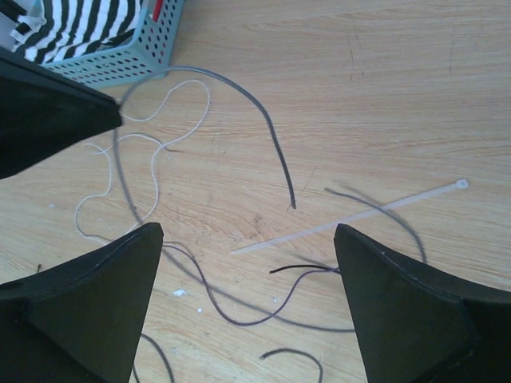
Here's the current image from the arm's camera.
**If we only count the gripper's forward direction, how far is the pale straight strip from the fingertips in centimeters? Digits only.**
11.1

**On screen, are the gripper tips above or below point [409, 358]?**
Above.

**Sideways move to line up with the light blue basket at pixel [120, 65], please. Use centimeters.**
left: 20.2

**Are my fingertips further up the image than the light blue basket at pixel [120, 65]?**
No.

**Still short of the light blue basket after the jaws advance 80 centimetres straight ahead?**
No.

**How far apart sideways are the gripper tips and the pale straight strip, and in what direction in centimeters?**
right: 19.7

